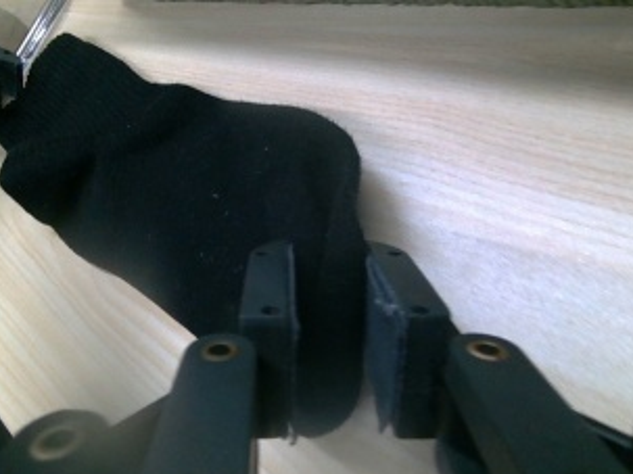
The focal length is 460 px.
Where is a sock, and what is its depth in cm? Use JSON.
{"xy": [174, 176], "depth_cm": 16.8}
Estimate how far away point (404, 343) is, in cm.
7.0
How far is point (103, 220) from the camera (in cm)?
18.2
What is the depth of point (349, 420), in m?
0.11
